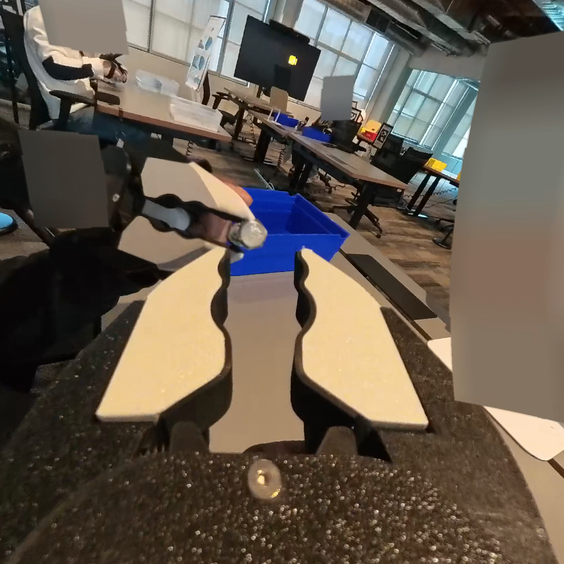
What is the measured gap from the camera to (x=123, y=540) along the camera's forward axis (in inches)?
1.66

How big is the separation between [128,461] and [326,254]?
0.65m

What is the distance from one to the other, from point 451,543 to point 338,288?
6.5cm

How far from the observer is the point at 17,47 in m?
1.70

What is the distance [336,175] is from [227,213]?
9.234 ft

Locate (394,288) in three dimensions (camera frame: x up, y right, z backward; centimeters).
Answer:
(-1.1, 28.0, -76.8)

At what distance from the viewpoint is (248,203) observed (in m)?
0.22

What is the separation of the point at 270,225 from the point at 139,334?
2.421 ft

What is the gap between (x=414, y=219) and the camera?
193.37 inches

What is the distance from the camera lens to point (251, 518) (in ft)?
0.15

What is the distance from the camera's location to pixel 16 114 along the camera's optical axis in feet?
7.46

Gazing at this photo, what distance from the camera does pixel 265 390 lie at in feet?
1.30

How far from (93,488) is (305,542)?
0.03 m

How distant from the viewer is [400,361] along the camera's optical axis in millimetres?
77

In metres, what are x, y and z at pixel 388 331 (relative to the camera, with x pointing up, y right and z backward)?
(-0.013, 0.029, -0.085)

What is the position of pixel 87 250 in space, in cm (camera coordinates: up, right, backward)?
(3.0, -17.6, -25.7)

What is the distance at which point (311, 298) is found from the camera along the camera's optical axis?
0.312 feet

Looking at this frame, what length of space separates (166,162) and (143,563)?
0.641 ft
